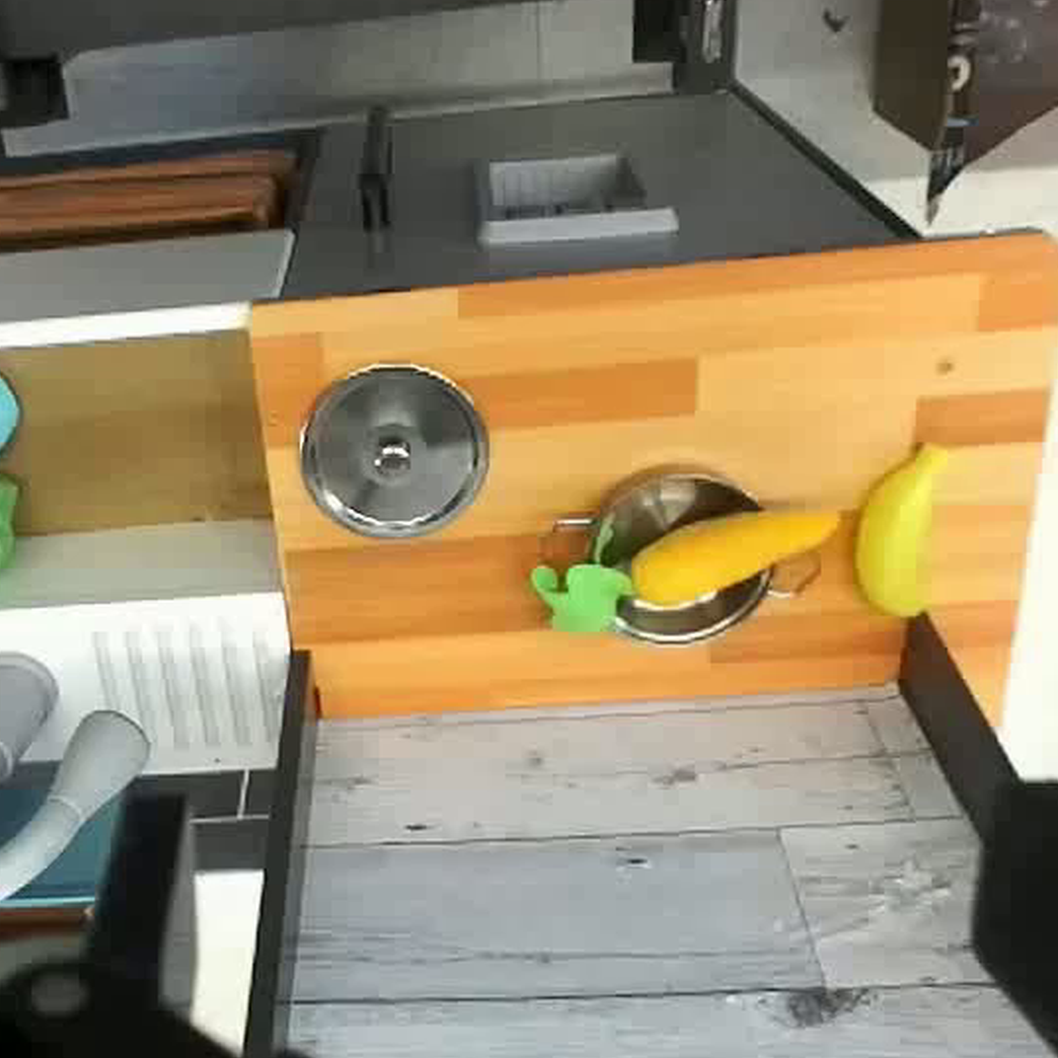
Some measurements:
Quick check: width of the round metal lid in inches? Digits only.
3.8
